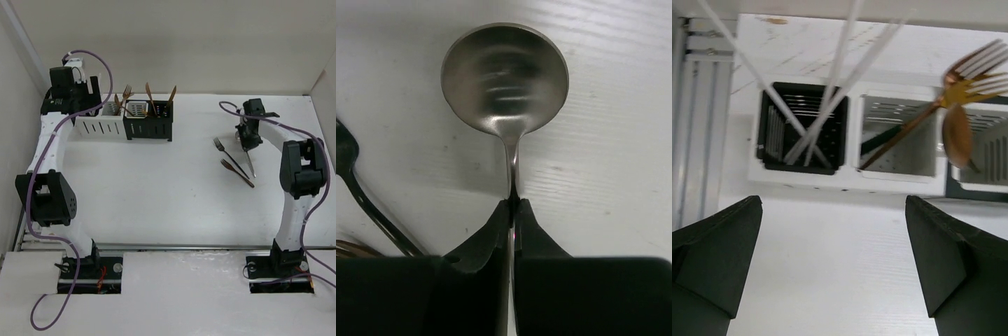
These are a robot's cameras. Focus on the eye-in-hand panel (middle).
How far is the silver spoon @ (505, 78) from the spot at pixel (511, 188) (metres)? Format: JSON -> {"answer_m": 0.058}
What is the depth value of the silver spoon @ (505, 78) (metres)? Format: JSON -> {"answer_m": 0.115}
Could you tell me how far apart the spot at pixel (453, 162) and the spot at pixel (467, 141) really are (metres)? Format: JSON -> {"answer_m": 0.014}
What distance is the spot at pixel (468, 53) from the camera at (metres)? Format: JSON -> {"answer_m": 0.113}
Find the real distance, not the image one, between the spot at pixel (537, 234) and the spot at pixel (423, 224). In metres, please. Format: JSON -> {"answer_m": 0.094}
